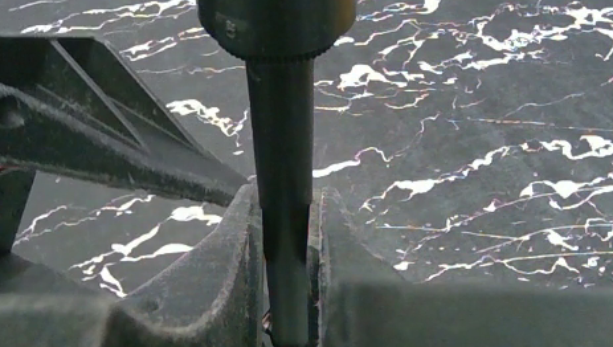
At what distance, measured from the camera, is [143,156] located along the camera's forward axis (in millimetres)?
166

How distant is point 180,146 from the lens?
0.19 meters

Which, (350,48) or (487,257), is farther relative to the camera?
(350,48)

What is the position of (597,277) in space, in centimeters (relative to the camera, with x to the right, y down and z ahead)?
(18.7, 6.7, 36.8)

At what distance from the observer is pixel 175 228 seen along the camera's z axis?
1.271 ft

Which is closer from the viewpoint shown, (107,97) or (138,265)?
(107,97)

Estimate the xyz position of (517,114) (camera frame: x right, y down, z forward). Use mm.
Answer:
(173, -49, 464)

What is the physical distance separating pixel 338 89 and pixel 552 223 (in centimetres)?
19.7

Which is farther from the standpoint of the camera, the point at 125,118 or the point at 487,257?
the point at 487,257

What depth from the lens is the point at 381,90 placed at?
48.0cm

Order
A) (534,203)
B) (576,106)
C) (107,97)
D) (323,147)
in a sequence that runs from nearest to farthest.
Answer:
(107,97)
(534,203)
(323,147)
(576,106)

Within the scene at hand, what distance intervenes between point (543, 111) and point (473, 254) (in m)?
0.16

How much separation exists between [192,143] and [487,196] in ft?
0.90

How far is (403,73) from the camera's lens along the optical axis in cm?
49.5

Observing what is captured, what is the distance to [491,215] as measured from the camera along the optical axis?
398mm

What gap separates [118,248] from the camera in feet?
1.24

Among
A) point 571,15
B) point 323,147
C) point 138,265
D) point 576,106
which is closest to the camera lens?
point 138,265

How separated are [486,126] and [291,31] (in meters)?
0.39

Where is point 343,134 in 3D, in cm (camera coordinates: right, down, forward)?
(2.9, -3.1, 44.6)

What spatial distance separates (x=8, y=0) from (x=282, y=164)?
0.55 metres

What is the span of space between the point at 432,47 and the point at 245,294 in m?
0.46

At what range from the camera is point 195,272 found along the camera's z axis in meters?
0.09

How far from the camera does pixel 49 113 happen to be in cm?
14.5
